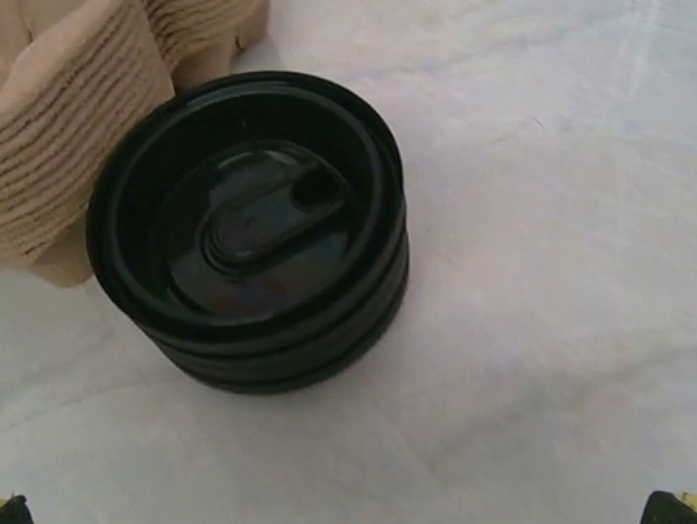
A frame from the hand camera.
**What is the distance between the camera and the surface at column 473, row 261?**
22.2 cm.

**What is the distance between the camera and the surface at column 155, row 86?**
19.9 cm.

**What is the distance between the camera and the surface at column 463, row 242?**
22.7 cm.

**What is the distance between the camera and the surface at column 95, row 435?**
19.0 cm.

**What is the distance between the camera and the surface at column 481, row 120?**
26.4 cm.

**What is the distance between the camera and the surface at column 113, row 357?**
20.7 cm.

